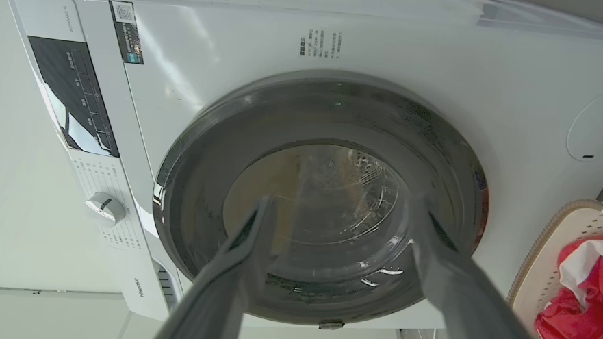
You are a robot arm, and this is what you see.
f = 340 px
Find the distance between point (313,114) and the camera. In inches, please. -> 15.7
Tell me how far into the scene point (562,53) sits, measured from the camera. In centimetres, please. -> 38.8
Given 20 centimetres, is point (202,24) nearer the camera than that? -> no
